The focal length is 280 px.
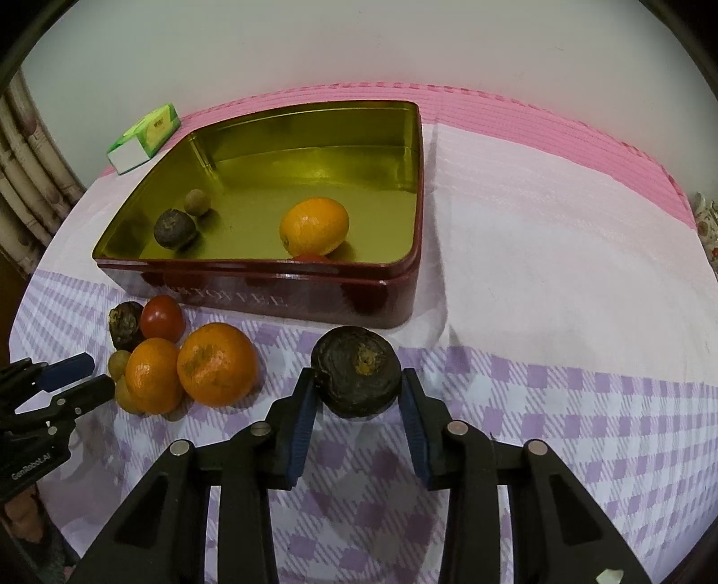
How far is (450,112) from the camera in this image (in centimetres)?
26.3

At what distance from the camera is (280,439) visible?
0.245 ft

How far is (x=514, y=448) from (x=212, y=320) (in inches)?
6.69

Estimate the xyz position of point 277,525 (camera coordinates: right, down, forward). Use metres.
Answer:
(-0.038, 0.106, 0.099)

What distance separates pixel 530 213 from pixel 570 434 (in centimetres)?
15.8

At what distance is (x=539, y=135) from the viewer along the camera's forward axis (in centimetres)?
23.8

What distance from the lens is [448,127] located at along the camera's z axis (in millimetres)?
242

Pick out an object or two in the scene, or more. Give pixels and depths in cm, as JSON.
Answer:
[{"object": "tomato", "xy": [163, 318], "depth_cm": 13.5}, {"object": "small brown fruit", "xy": [198, 202], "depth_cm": 19.3}, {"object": "dark wrinkled fruit", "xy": [357, 371], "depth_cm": 10.9}, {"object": "orange fruit", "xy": [314, 227], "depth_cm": 14.3}, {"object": "dark red toffee tin", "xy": [287, 292], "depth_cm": 12.3}]

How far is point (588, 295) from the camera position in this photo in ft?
0.451

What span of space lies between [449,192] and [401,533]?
0.217 meters

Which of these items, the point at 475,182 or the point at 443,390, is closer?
the point at 443,390

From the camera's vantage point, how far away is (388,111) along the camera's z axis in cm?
18.7

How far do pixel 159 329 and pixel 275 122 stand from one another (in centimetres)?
20.6

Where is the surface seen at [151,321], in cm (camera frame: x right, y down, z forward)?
(-12.3, 0.9, 13.2)

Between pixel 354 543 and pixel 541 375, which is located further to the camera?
pixel 541 375

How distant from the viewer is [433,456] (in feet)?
0.225

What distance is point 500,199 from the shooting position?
0.182 metres

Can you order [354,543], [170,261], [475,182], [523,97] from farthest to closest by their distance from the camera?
[523,97], [475,182], [170,261], [354,543]
